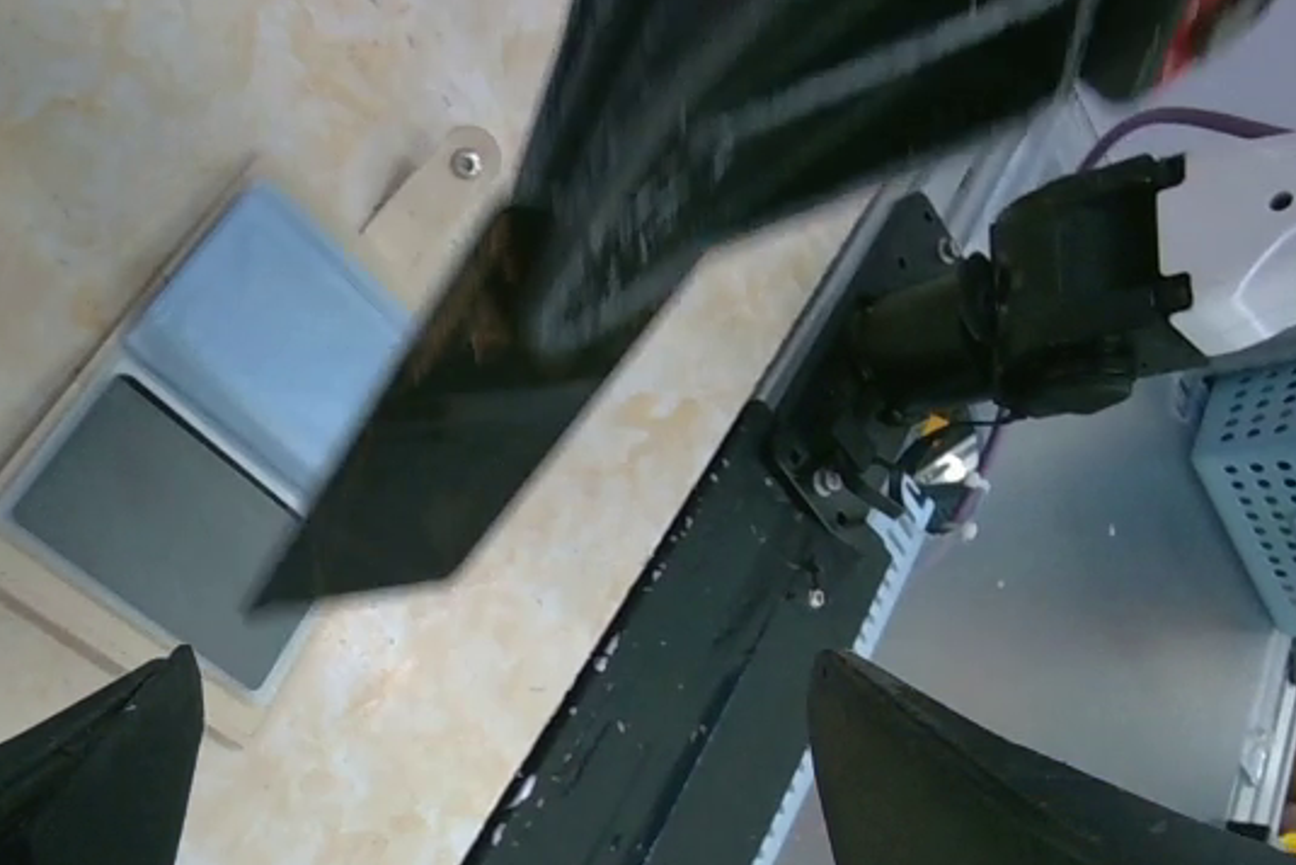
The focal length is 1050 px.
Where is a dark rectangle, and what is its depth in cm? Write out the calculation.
Position in the image: (139, 505)
Edges: (129, 606), (233, 466)
Span in pixels = √((233 − 129)² + (606 − 466)²) = 174 px
Real span ≈ 5.1 cm
Depth = focal length × real span / span in pixels = 1050 × 5.1 / 174 = 30.8 cm
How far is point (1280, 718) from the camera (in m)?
0.800
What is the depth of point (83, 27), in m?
0.305
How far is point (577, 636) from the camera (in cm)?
40.0
